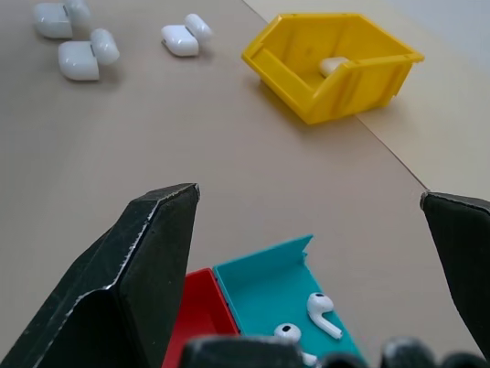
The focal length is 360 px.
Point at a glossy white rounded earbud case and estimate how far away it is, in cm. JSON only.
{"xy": [56, 18], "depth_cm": 37.3}
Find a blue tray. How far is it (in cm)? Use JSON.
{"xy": [252, 284], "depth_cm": 23.3}
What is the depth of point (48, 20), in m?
0.369
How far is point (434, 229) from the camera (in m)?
0.094
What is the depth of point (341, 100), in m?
0.384
